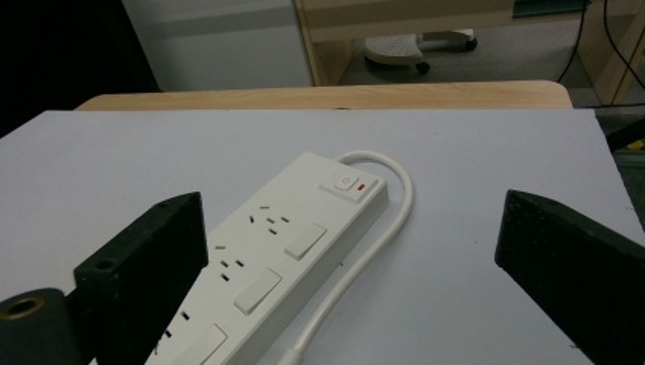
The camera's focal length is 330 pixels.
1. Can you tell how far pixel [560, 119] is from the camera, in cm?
About 29.5 centimeters.
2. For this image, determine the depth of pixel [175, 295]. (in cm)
I'd estimate 7.7 centimeters.
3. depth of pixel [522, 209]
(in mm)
85 millimeters from the camera.
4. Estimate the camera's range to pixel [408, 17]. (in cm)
Around 119.9 centimeters.
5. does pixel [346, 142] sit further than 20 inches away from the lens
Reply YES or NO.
NO
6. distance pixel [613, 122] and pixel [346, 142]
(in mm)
About 1293 millimeters apart.
